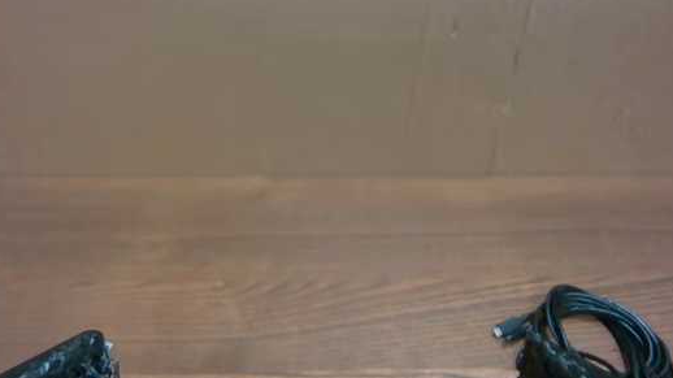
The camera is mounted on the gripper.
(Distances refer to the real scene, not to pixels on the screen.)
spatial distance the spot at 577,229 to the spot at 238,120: 506 mm
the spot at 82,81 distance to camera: 601 mm
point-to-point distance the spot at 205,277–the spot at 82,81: 364 mm
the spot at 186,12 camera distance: 570 mm
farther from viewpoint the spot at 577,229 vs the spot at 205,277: the spot at 577,229
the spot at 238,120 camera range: 644 mm
